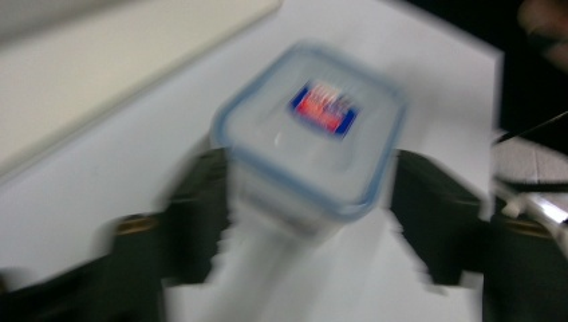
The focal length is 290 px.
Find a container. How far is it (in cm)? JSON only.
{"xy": [306, 129], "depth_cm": 15.7}
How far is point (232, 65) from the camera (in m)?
0.258
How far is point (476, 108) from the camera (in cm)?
31.4
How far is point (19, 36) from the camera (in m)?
0.198
